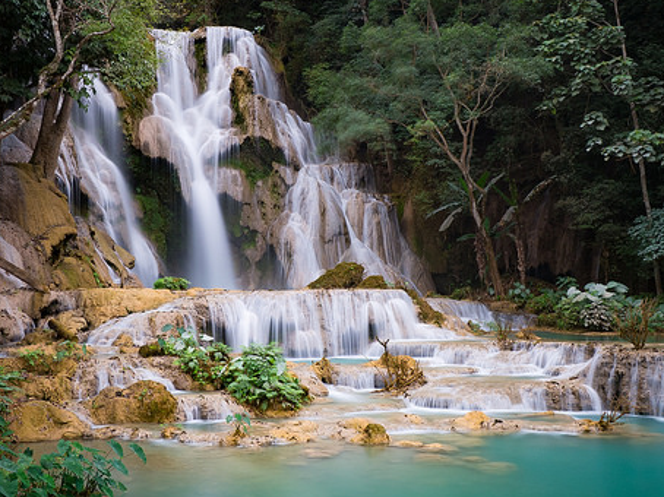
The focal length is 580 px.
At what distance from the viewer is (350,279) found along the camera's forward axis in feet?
47.7

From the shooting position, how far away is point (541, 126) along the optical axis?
20146 millimetres

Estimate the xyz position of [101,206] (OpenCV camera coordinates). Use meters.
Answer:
(-6.56, -1.19, 15.95)

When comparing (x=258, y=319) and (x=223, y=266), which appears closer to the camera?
(x=258, y=319)

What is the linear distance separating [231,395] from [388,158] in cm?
1492

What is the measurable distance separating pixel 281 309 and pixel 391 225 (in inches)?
355

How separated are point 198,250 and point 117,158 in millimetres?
3784

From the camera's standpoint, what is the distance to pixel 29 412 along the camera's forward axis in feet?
18.8

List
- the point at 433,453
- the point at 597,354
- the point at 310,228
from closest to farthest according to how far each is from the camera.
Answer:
the point at 433,453 → the point at 597,354 → the point at 310,228

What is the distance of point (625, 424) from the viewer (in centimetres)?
698

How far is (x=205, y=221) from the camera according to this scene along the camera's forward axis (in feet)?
60.5

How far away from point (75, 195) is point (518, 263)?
44.3 ft

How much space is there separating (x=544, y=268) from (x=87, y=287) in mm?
15128

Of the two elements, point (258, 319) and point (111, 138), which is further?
point (111, 138)

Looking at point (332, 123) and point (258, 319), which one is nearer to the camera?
point (258, 319)

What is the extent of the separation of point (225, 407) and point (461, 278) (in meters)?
15.5

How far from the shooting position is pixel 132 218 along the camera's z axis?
16.9 meters

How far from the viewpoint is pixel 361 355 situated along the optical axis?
1247 centimetres

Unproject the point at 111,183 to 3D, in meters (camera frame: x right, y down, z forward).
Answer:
(-6.52, -1.93, 16.56)

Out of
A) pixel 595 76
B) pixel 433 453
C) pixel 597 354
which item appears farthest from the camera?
pixel 595 76

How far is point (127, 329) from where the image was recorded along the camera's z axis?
33.2ft

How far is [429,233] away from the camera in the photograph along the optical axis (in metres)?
21.1

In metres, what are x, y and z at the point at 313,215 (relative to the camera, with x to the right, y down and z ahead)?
(-0.62, -1.09, 18.95)
